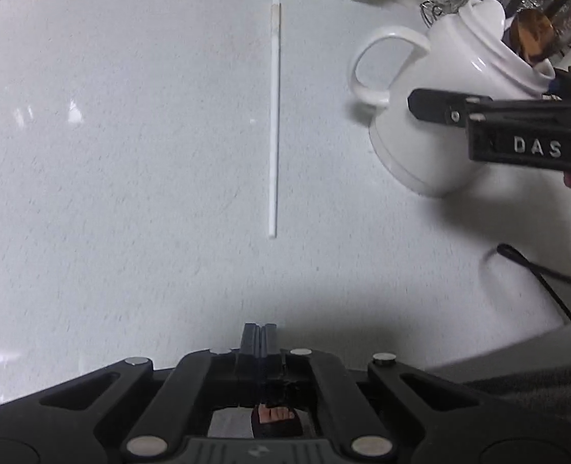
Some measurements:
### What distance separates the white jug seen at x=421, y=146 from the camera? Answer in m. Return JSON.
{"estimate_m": 0.232}

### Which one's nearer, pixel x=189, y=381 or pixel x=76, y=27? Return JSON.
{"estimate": "pixel x=189, y=381"}

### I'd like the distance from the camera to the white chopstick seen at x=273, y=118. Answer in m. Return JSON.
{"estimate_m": 0.255}

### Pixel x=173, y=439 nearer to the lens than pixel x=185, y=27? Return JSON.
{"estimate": true}

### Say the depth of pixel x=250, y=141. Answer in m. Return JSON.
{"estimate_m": 0.240}

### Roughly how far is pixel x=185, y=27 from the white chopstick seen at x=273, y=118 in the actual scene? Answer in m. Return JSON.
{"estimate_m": 0.117}

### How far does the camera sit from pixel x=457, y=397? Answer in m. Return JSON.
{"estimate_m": 0.077}

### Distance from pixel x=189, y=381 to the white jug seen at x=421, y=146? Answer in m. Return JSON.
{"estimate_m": 0.206}

